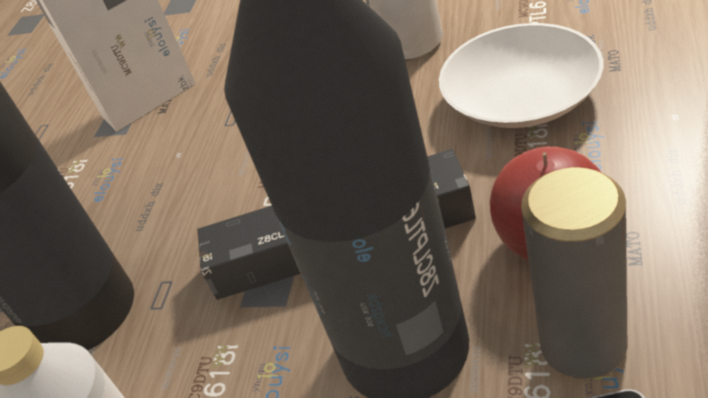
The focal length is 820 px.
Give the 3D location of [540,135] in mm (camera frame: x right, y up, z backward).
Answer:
(152, 52, -665)

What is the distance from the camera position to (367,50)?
14.30 inches

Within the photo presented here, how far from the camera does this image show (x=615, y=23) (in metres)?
0.75

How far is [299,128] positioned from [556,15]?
0.49m

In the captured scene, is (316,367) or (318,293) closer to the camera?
(318,293)

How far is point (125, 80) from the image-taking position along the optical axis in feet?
2.60

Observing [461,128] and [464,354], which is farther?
[461,128]

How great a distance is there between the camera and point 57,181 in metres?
0.56

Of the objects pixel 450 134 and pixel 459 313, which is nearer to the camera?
pixel 459 313

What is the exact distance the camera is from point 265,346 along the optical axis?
577 mm

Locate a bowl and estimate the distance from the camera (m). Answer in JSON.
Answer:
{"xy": [521, 74], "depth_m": 0.721}

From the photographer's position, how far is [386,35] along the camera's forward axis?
378mm

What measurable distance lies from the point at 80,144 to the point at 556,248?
0.55 metres

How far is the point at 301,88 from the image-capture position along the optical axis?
357 millimetres

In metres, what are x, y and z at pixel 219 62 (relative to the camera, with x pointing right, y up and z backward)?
(-0.141, 0.143, -0.860)

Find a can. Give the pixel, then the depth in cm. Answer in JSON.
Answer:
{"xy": [578, 269], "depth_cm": 42.6}

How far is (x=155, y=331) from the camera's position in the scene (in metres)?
0.61

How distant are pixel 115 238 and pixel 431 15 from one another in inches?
13.64

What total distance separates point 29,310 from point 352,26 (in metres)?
0.35
